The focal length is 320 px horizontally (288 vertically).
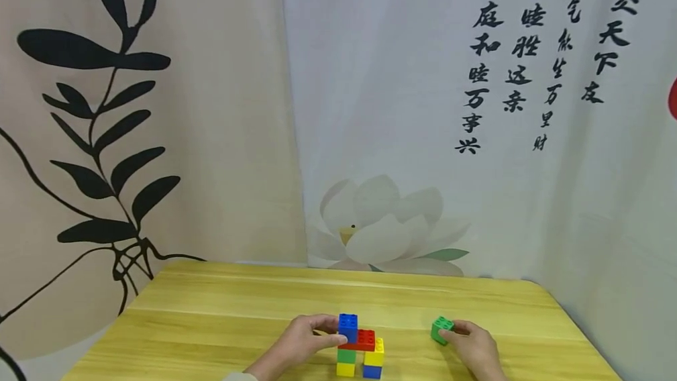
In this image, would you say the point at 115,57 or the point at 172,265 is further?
the point at 172,265

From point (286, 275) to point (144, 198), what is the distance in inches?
15.86

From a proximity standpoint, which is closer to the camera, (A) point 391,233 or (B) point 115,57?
(B) point 115,57

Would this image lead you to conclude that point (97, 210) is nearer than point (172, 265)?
Yes

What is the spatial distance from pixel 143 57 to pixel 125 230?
395 millimetres

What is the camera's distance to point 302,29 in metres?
0.58

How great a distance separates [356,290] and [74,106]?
0.72 meters

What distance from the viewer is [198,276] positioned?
0.80 meters

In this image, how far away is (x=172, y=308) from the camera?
2.288 feet

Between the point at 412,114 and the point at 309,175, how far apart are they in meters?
0.27

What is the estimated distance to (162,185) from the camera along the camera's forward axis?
74.0cm

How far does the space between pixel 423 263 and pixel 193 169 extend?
2.056 ft

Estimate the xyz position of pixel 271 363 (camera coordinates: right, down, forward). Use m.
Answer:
(-0.096, 0.274, 0.461)

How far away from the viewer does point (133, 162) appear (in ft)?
2.22

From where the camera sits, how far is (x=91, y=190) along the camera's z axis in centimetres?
57.9

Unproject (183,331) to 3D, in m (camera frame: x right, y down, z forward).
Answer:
(-0.315, 0.315, 0.644)

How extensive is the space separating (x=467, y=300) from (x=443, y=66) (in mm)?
572

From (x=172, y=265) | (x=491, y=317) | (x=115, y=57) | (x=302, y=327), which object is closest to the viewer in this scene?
(x=302, y=327)

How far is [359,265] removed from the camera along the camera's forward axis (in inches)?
33.83

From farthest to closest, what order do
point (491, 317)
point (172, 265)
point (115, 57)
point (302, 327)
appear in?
point (172, 265) → point (491, 317) → point (115, 57) → point (302, 327)

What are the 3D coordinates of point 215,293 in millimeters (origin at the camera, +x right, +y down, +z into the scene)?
(-291, 269, 752)

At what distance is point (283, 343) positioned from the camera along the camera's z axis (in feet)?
1.62

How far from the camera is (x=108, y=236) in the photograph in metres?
0.64
